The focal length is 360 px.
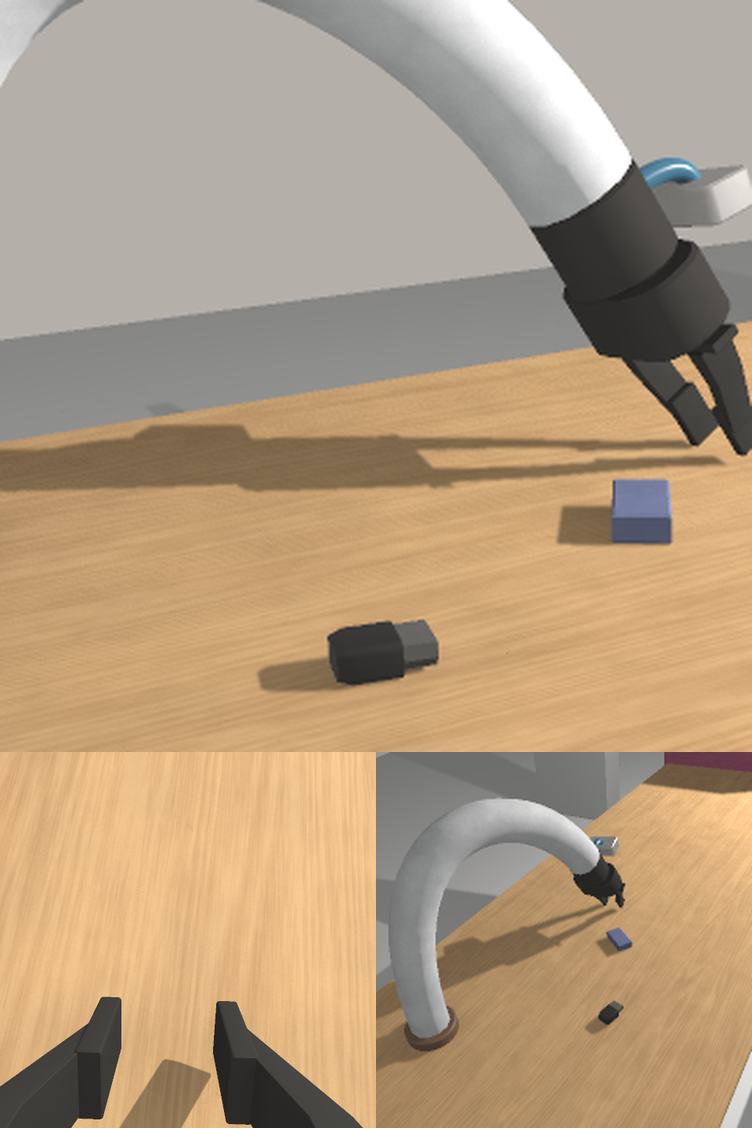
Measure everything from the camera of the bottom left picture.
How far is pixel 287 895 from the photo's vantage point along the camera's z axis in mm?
159

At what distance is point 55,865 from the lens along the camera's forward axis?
14.5cm

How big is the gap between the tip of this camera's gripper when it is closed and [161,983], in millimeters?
18

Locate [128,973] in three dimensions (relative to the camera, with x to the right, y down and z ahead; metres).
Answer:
(-0.023, 0.013, 0.138)

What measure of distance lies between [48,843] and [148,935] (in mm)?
57

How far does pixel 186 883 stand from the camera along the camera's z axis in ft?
0.50

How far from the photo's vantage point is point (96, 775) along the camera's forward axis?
0.16 m

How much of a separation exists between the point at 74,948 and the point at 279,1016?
3.30 inches

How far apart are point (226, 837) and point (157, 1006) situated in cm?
8.0

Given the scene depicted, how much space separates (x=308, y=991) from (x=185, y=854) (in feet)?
0.25

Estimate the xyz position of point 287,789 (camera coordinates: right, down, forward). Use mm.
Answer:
(47, -72, 176)

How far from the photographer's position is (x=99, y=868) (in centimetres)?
14.8

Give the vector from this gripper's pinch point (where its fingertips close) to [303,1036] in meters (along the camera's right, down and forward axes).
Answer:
(0.051, 0.007, 0.016)

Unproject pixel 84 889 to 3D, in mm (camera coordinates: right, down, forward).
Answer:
(-41, -20, 145)

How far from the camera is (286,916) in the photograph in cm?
15.6

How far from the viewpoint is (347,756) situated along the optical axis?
0.615 feet

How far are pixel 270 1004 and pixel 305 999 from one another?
0.048 ft

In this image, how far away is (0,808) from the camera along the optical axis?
148 millimetres

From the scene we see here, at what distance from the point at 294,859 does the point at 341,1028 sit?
7.4 centimetres

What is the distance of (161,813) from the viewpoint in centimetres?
16.0
